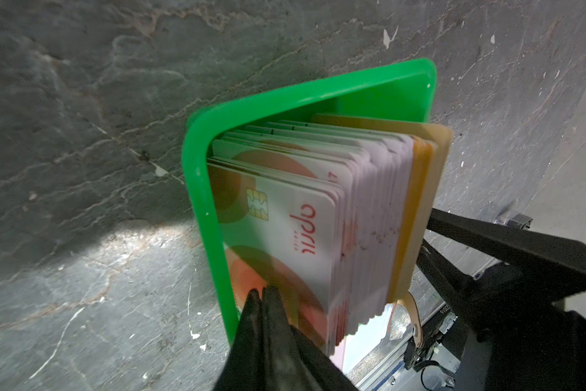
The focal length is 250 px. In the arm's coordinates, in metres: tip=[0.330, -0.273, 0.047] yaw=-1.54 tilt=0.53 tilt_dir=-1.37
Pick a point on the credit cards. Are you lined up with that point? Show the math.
Credit cards: pixel (296, 217)
Spot straight below the gripper: (252, 290)
Gap right in the picture ≈ 0.009 m
Gap up in the picture ≈ 0.038 m
Picture right, in the arm's axes = (cos(yaw), sin(yaw)) = (cos(-1.54), sin(-1.54)) = (0.031, -1.000)
Picture up, in the arm's axes = (-sin(yaw), cos(yaw)) = (1.000, 0.031)
Move = gap right × picture right + gap up × picture up = 0.009 × (0.031, -1.000) + 0.038 × (1.000, 0.031) = (0.038, -0.008) m
Goal = tip + move = (0.330, -0.273) + (0.038, -0.008) = (0.368, -0.281) m
Distance to move = √(0.038² + (-0.008)²) = 0.039 m
Lined up (within 0.02 m)? 0.039 ≥ 0.02, so no
